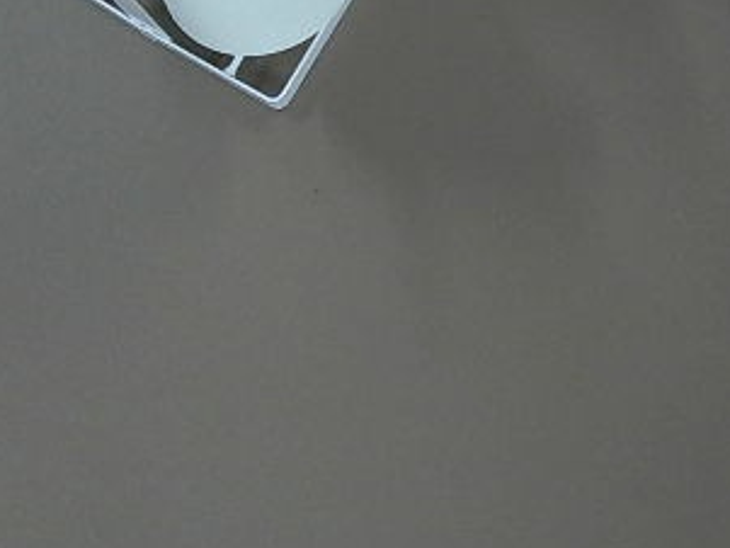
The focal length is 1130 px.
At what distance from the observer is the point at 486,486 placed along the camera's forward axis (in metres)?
0.472

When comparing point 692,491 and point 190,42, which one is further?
point 190,42

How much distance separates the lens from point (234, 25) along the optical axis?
389mm

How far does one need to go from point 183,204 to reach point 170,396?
0.081 m

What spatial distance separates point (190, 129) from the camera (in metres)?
0.496

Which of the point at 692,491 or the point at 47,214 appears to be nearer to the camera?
the point at 692,491

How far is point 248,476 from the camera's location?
481 mm

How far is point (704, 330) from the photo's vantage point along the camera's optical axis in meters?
0.469

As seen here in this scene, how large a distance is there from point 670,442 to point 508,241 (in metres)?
0.106

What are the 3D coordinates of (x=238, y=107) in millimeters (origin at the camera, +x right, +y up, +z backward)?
(-56, 73, -495)

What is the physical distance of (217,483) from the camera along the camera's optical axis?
1.582ft

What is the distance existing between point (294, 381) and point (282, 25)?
0.160 metres

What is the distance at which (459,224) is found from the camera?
1.581 ft

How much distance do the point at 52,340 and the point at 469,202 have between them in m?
0.188

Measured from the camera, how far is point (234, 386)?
485 mm

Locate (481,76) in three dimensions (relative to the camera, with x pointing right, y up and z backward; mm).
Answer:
(51, 86, -486)

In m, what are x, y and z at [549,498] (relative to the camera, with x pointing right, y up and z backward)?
(0.075, -0.091, -0.470)

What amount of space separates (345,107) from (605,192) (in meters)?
0.118

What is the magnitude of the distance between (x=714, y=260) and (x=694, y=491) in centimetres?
9.4

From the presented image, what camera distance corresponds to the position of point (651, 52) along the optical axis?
0.480 m
